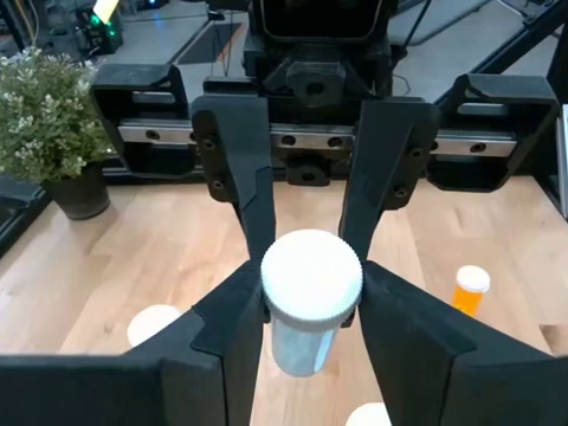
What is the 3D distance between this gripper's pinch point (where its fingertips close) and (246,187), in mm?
45

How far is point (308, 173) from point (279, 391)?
226 mm

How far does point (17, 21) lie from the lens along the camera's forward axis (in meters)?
3.76

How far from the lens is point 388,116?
0.453 feet

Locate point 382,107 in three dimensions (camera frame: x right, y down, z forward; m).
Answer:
(0.035, -0.038, 0.138)

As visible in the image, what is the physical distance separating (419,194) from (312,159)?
0.39m

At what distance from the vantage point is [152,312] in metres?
0.33

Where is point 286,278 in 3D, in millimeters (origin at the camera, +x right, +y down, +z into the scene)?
(1, 16, 96)

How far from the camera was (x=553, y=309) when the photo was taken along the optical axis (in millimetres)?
375

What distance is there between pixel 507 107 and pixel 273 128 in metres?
0.10

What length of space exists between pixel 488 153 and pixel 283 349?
12.0cm

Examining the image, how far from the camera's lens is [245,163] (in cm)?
14.0

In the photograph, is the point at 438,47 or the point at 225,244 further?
the point at 438,47

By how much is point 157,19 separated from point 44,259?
17.179ft

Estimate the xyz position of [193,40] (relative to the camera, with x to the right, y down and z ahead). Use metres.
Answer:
(-0.995, -1.887, 4.187)

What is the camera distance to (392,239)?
0.47 m

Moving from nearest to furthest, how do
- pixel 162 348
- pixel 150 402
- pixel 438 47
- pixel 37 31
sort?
1. pixel 150 402
2. pixel 162 348
3. pixel 438 47
4. pixel 37 31

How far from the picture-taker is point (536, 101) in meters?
0.14

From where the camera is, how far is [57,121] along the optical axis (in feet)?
1.41

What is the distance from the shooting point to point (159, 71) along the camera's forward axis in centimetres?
15.3

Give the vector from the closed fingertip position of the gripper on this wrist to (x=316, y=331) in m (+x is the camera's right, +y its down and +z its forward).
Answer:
(0.000, 0.010, -0.012)

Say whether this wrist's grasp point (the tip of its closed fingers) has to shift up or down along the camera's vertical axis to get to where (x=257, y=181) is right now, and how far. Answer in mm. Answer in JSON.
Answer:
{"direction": "up", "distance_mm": 31}

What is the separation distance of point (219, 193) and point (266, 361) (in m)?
0.23

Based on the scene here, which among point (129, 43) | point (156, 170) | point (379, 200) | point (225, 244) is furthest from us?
point (129, 43)

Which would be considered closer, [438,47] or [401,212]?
[401,212]

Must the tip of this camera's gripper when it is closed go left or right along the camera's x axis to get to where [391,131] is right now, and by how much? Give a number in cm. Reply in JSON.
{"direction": "right", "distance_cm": 3.0}

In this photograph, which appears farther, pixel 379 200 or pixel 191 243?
pixel 191 243
